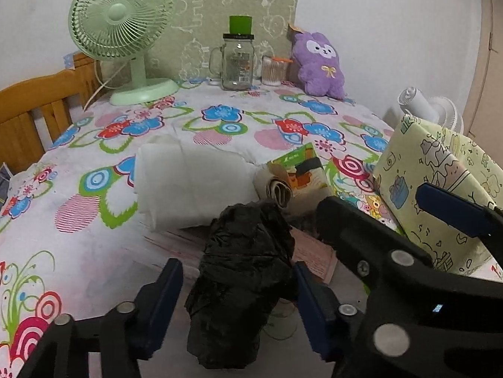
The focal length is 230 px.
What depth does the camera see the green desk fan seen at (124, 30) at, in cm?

Roughly 28.8 cm

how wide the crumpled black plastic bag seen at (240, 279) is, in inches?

Roughly 1.7 in

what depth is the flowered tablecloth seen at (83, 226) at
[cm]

Roughly 18.4 cm

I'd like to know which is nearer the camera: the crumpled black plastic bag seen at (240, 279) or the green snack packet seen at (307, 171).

The crumpled black plastic bag

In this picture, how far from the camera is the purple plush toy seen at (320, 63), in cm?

Roughly 47.5 cm

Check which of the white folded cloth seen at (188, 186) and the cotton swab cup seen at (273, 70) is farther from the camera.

The cotton swab cup

